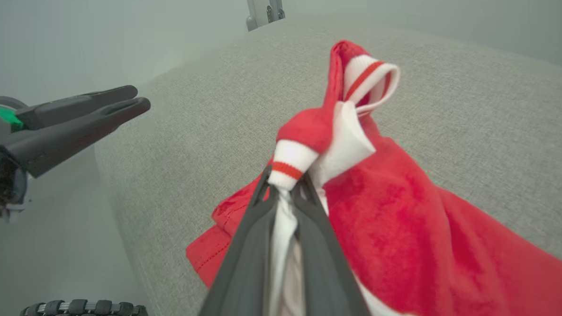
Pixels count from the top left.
which nearer the cuff near (370, 77) or the spot at (151, 163): the cuff near (370, 77)
d_depth(the spot at (137, 184), the spot at (451, 186)): 7.6 cm
